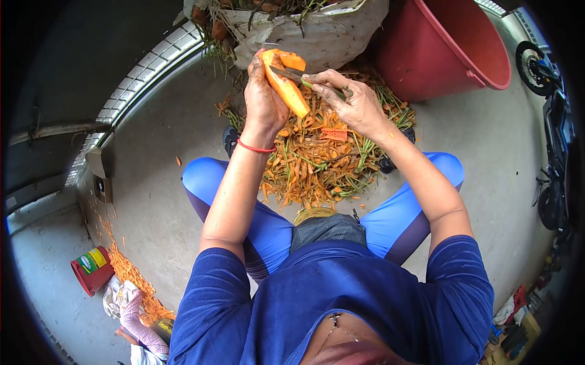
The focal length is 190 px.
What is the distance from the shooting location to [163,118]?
823mm

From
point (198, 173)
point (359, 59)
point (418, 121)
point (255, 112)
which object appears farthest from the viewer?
point (418, 121)

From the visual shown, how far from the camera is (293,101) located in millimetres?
252

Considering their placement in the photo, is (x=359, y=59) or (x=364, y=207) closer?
(x=359, y=59)

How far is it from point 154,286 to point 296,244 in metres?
1.504

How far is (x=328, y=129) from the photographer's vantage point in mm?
681

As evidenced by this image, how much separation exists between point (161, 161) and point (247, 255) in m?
0.837

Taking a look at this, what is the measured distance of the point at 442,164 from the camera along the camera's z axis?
30.0 cm

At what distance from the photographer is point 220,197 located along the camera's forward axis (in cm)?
28.7

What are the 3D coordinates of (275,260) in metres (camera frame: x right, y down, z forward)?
(-0.043, 0.183, 0.417)

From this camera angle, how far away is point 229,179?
11.17 inches

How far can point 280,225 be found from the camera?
450 millimetres

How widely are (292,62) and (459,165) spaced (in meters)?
0.401

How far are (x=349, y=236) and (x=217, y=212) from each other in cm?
30.6

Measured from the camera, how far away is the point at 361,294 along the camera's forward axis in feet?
0.624

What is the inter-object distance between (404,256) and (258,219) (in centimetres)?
37.8

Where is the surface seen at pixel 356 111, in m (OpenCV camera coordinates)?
(0.088, -0.102, 0.242)

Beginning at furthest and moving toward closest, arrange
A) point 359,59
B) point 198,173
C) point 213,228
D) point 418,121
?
point 418,121 > point 359,59 > point 198,173 > point 213,228

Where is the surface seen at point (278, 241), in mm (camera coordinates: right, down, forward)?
(-37, 138, 432)

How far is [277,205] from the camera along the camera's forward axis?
2.871ft

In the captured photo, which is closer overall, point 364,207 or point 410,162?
point 410,162

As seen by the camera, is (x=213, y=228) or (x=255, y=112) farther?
(x=213, y=228)

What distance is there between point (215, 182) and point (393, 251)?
0.424 metres
